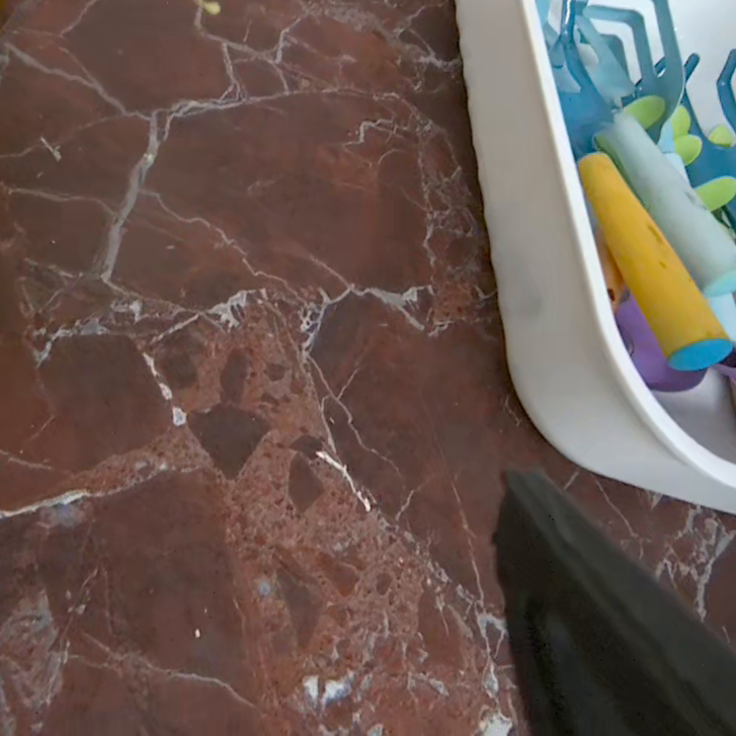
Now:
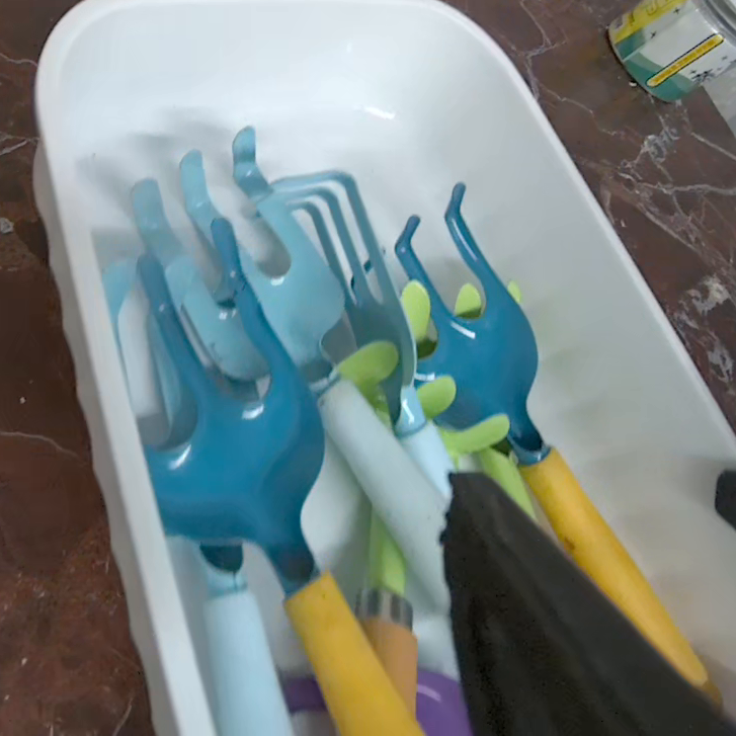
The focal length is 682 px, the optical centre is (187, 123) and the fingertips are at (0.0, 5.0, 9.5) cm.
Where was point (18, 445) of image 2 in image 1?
[194, 691]
